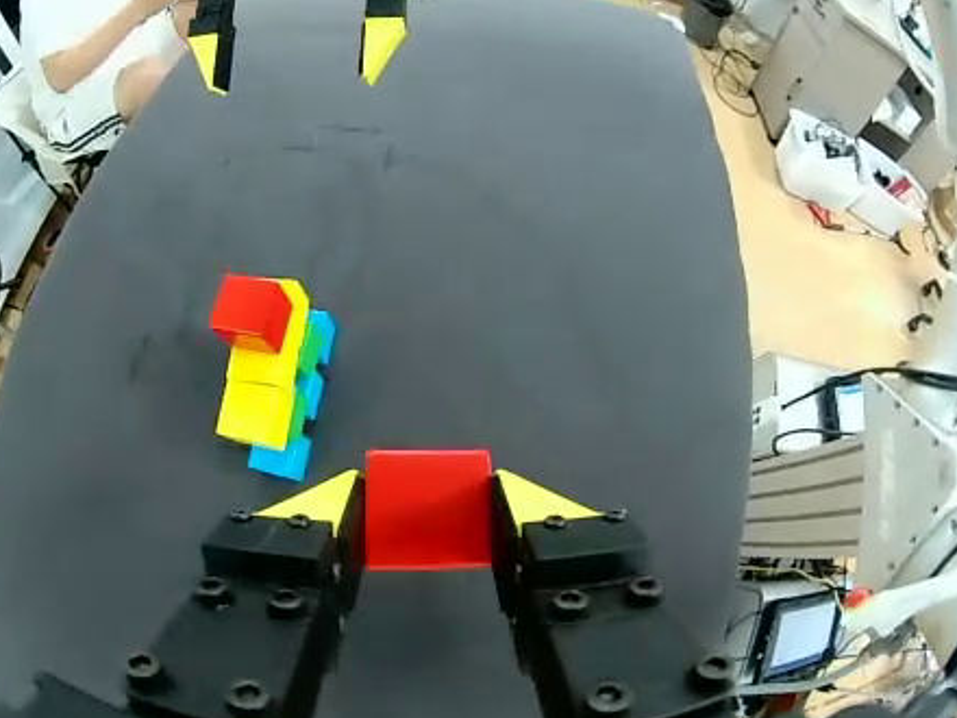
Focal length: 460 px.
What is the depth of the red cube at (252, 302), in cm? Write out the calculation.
Actual span ≈ 3.5 cm
Edges: (244, 346), (258, 277)
Span in the image = √((258 - 244)² + (346 - 277)²) = 70 px
Depth = focal length · actual span / span in the image = 460 · 3.5 / 70 = 23.0 cm
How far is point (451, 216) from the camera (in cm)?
37.3
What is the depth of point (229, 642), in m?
0.05
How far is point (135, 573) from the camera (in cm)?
24.9
